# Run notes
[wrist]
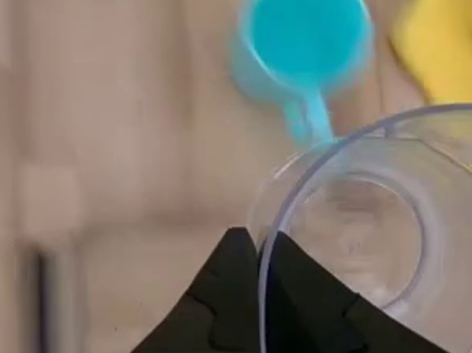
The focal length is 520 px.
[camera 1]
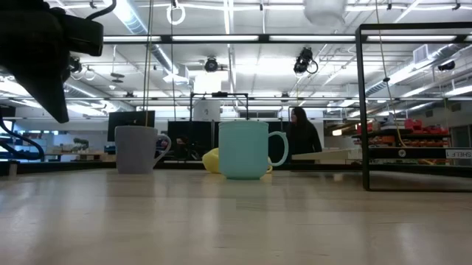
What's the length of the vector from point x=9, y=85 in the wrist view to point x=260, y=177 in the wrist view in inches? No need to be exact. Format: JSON {"estimate_in": 8}
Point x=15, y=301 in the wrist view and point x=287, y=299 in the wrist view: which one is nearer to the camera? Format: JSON {"estimate": "point x=287, y=299 in the wrist view"}
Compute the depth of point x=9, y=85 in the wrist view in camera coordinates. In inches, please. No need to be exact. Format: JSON {"estimate_in": 16}
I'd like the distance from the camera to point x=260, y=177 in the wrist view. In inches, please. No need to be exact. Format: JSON {"estimate_in": 17}
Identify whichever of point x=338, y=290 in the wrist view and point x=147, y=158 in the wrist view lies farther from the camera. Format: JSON {"estimate": "point x=147, y=158 in the wrist view"}
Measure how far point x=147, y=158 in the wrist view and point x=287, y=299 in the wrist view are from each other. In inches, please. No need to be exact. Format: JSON {"estimate_in": 14}
